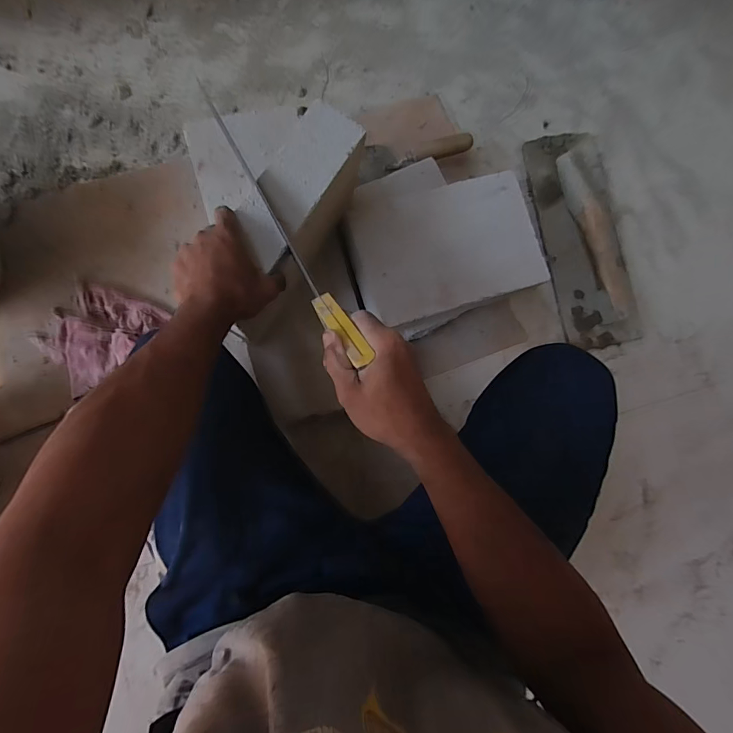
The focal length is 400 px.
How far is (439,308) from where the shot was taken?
0.627 m

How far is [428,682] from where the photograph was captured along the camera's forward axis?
276 millimetres

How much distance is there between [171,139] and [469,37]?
638mm

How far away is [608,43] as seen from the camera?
878mm

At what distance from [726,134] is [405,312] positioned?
2.989 feet

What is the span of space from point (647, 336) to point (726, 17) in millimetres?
743

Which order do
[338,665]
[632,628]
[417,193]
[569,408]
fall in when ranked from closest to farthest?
[338,665], [569,408], [417,193], [632,628]

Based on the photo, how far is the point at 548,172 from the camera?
819mm

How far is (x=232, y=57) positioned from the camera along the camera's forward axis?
76.0 centimetres

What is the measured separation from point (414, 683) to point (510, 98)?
996 mm

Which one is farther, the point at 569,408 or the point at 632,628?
the point at 632,628

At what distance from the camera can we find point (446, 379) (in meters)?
0.774

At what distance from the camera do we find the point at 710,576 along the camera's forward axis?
0.823m

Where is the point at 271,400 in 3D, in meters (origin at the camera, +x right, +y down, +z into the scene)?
(-0.157, 0.056, 0.664)

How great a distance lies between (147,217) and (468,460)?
701mm

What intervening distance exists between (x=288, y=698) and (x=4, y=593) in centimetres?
15.3

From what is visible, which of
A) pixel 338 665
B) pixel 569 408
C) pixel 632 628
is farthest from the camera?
pixel 632 628

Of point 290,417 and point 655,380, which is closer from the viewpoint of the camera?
point 290,417

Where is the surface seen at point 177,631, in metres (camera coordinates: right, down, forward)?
(-0.190, 0.266, 0.401)

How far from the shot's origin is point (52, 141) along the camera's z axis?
702 millimetres

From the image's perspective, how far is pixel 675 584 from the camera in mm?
814

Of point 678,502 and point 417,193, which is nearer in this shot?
point 417,193

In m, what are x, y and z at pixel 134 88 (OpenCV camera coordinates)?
(-0.422, -0.505, 0.727)
